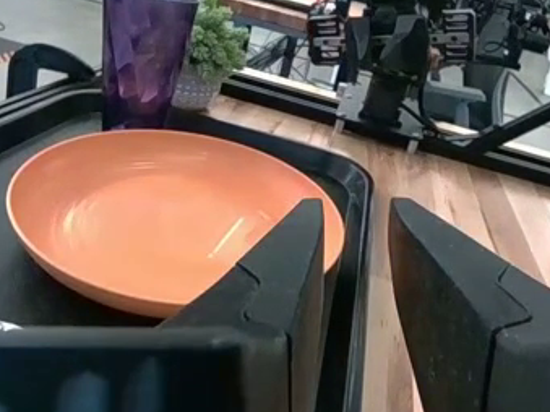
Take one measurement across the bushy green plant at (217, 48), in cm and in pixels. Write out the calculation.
True size ≈ 9.8 cm
Opposite edges: (213, 82), (224, 7)
Size in the image = √((224 - 213)² + (82 - 7)²) = 76 px
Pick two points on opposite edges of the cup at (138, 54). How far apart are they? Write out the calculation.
True size ≈ 7.6 cm
Opposite edges: (104, 54), (185, 54)
Size in the image = 185 - 104 = 81 px
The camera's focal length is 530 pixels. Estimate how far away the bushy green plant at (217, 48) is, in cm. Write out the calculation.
Depth = focal length · true size / size in the image = 530 · 9.8 / 76 = 68.3 cm
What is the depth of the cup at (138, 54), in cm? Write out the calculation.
Depth = focal length · true size / size in the image = 530 · 7.6 / 81 = 49.7 cm
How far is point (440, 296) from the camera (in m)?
0.075
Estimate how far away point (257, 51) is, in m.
2.404
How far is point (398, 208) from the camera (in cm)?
10.2
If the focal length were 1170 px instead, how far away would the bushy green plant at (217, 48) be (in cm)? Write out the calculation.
Depth = focal length · true size / size in the image = 1170 · 9.8 / 76 = 150.9 cm
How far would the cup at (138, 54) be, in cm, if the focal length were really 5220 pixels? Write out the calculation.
Depth = focal length · true size / size in the image = 5220 · 7.6 / 81 = 489.8 cm
